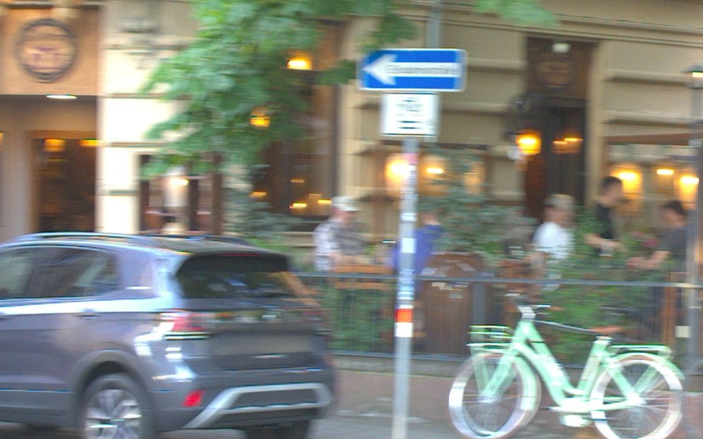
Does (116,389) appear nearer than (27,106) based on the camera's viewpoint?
Yes

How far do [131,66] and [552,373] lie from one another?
6.77 m

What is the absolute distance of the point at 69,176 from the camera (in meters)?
26.7

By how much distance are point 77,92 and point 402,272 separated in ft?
15.7

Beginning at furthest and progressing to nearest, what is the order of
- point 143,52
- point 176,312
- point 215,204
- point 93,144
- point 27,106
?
point 93,144, point 27,106, point 143,52, point 215,204, point 176,312

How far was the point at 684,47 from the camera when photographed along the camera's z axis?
78.8ft

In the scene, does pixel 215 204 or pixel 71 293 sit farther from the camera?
pixel 215 204

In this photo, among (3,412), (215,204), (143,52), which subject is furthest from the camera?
(143,52)

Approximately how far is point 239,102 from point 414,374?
3.10m

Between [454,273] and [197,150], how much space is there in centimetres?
251

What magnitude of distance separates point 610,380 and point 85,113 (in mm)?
9160

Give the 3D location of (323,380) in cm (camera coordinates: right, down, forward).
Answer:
(-20, 110, 1407)

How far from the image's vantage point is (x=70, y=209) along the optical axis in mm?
26784

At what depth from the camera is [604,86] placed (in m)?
23.6

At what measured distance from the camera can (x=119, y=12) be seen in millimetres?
20666

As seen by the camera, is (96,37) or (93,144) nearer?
(96,37)

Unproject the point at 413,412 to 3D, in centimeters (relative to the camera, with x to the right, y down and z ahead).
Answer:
(51, 158, 1678)

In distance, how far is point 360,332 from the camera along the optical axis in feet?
56.4

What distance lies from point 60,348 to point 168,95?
3398 millimetres

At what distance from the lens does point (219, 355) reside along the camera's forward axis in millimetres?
13592

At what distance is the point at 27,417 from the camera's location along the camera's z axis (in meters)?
14.3

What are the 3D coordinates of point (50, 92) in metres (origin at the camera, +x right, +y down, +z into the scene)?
(-3.03, -1.27, 20.71)

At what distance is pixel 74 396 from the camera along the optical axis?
46.3 feet
